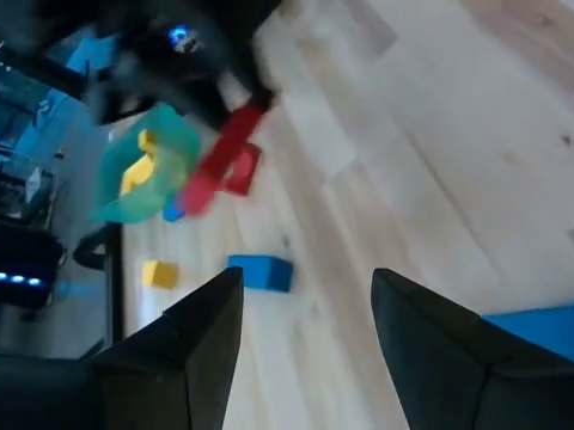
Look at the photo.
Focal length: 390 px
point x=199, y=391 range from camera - 64 millimetres.
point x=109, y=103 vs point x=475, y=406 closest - Point x=475, y=406.
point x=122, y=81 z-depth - 225 millimetres.
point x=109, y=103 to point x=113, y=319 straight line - 388 millimetres.
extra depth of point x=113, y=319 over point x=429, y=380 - 461 millimetres.
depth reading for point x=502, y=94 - 280 millimetres.
